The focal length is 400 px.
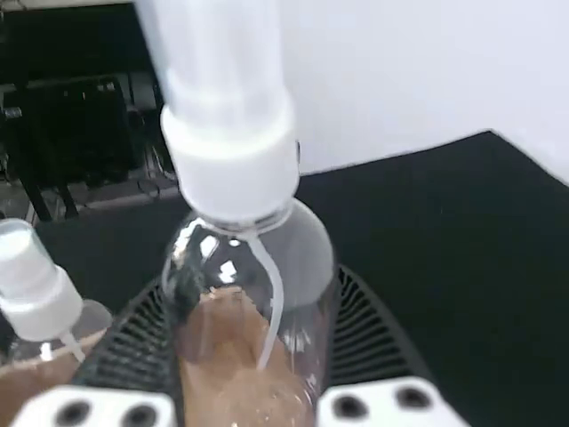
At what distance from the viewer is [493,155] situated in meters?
0.425

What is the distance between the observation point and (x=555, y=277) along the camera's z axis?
0.304 metres

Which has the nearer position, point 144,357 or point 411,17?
point 144,357

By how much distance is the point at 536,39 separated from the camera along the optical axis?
0.411m

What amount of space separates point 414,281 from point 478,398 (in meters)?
0.087

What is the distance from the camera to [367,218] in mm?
349

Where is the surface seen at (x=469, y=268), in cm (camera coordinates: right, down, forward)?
(14.6, 4.5, 31.0)

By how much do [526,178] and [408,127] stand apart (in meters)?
0.246

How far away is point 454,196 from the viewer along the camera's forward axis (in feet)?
1.233

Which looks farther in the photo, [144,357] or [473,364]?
[473,364]

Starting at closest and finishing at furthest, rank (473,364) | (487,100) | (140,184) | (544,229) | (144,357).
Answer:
(144,357) → (473,364) → (544,229) → (487,100) → (140,184)

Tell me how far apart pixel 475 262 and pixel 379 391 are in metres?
0.270

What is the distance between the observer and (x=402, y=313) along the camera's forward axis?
277mm

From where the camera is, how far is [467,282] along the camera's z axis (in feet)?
0.981

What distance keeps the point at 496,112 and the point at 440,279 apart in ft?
0.894

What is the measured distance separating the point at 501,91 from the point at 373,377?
473 millimetres

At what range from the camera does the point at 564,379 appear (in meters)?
0.243

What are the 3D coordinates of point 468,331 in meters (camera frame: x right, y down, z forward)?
(0.125, 0.081, 0.268)

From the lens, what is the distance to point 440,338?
0.263 metres

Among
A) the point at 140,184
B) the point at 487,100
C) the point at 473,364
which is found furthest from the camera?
the point at 140,184

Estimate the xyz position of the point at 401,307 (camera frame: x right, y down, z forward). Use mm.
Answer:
(85, 68, 281)

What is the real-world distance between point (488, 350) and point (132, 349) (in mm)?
241

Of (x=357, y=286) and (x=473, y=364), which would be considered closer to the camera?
(x=357, y=286)
